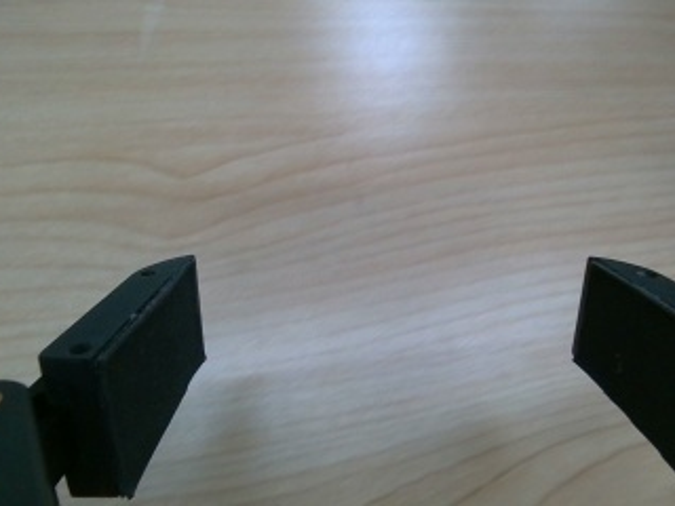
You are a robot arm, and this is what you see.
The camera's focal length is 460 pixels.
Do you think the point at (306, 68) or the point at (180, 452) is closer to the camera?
The point at (180, 452).
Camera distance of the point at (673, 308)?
~2.8 inches.
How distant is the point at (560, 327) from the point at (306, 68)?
~5.4 inches.
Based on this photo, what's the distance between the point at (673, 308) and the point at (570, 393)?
~2.5 inches.
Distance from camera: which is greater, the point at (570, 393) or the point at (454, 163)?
The point at (454, 163).
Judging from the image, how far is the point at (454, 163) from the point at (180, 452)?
~5.0 inches.
